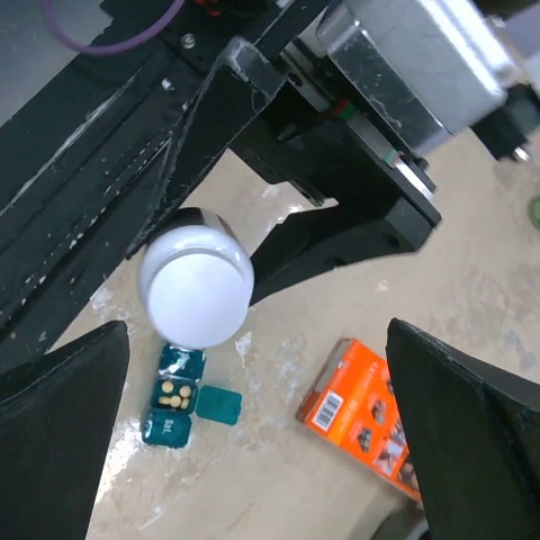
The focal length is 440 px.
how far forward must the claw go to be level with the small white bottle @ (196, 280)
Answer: 0.024 m
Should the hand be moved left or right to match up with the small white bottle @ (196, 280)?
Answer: left
